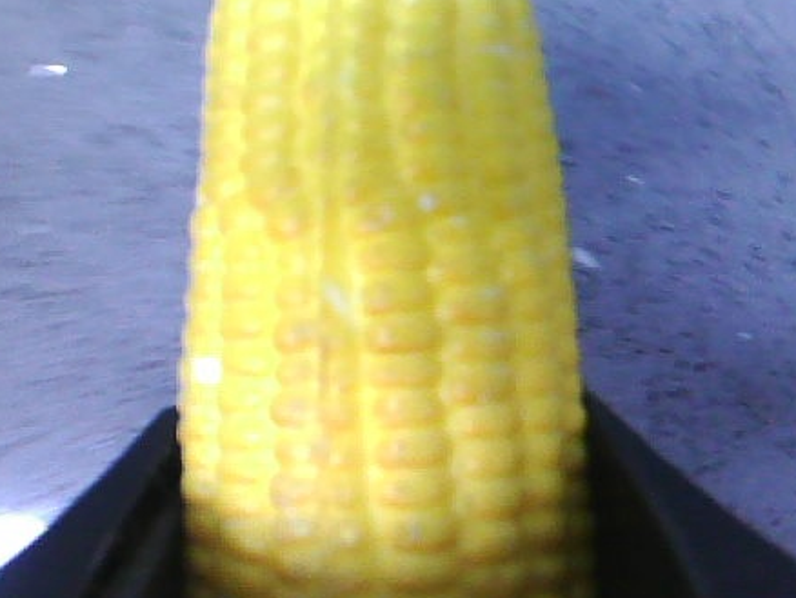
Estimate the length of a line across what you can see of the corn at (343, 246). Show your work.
Actual span ≈ 4.2 cm
Edges: (192, 250), (566, 241)
Span in pixels = √((566 − 192)² + (250 − 241)²) = 374 px
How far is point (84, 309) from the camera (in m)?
0.238
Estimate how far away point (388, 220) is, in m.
0.089
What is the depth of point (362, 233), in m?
0.089
